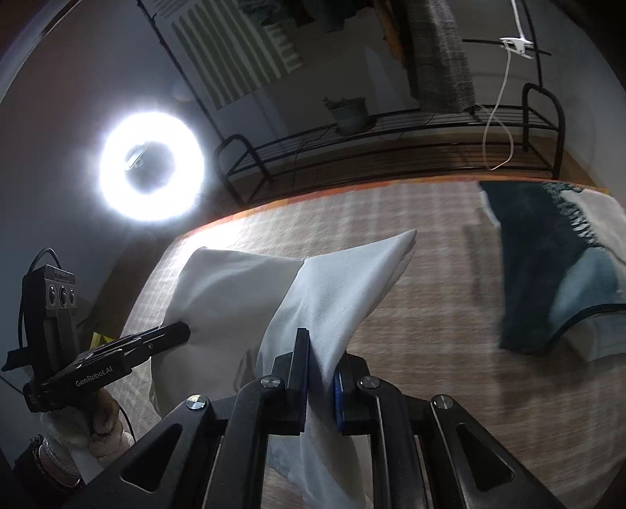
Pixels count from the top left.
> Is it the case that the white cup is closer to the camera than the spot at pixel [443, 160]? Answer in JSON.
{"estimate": null}
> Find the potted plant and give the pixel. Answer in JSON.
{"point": [350, 112]}
